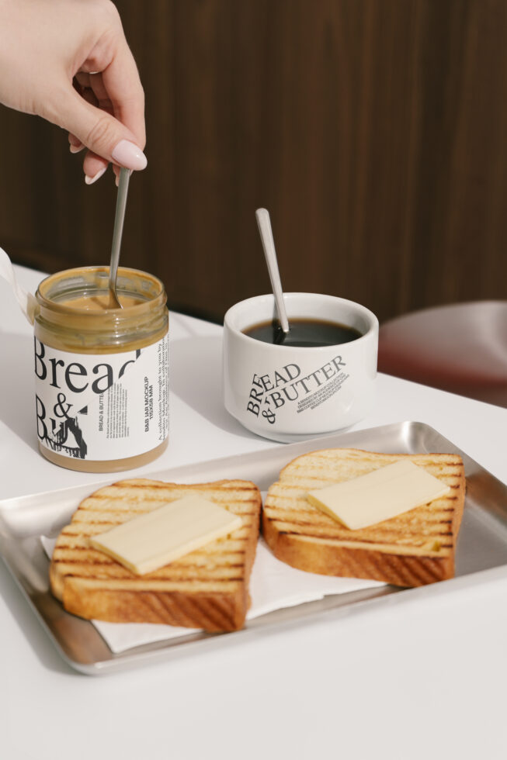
Would you say the cup rim or the cheese slice near <166, 533> is farther from the camera? Use a full sentence.
Answer:
As for the cup rim and the cheese slice near <166, 533>, the farther away is the cup rim.
I want the one farther from the camera, the peanut butter in jar or the grilled toast sandwich near <166, 586>. Use a full sentence.
Answer:
As for the peanut butter in jar and the grilled toast sandwich near <166, 586>, the farther away is the peanut butter in jar.
Distance of the white ceramic cup from the lens? Use a full sentence.
Answer:
Measured from the camera, the white ceramic cup is 80.1 centimetres away.
Say the depth of the spot at pixel <328, 519>. Use a full sentence.
Answer:
The spot at pixel <328, 519> appears at a camera distance of 70.4 centimetres.
